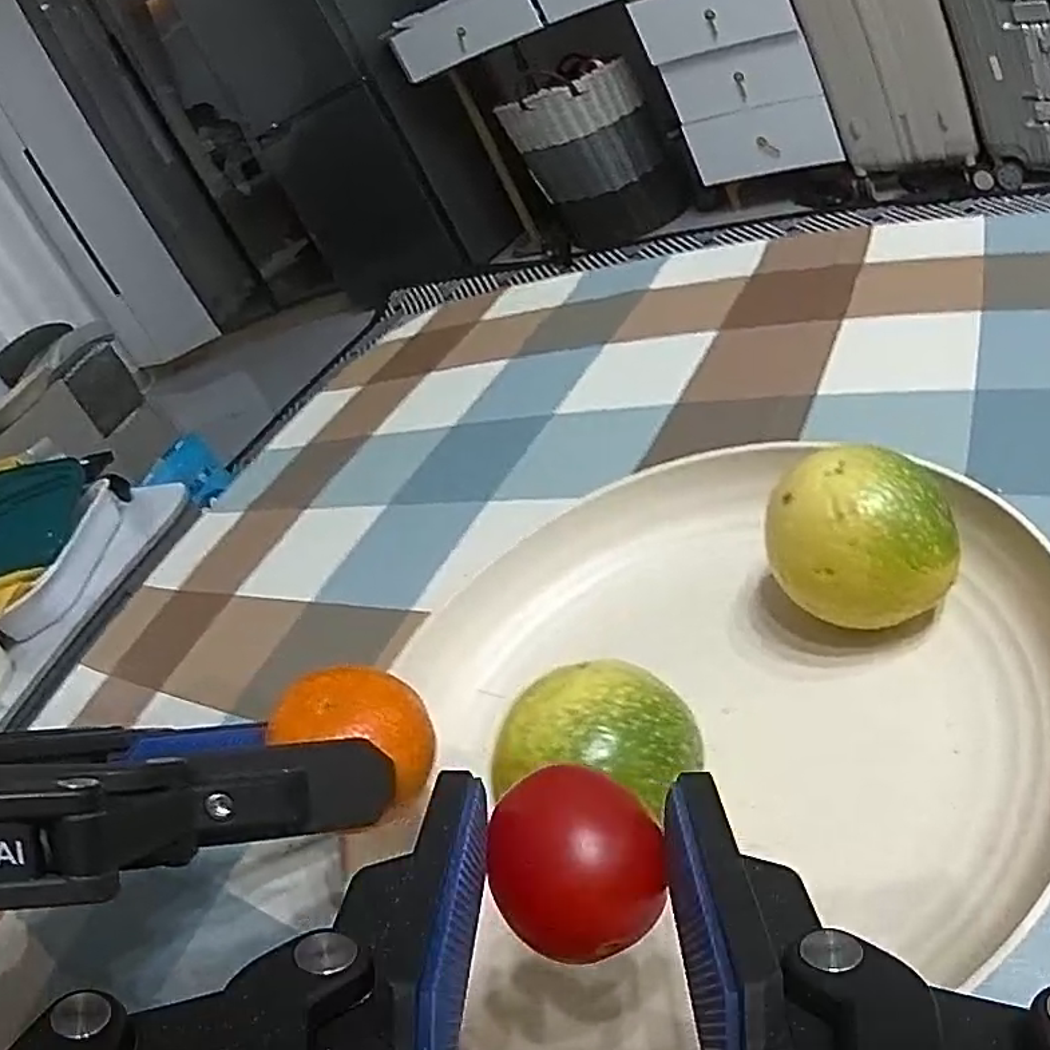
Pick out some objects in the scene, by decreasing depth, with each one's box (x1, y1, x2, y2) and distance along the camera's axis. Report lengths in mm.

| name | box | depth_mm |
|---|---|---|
| laundry basket | [496, 59, 689, 250] | 1729 |
| yellow-green citrus fruit | [765, 445, 962, 631] | 191 |
| yellow-green citrus fruit | [490, 659, 705, 824] | 171 |

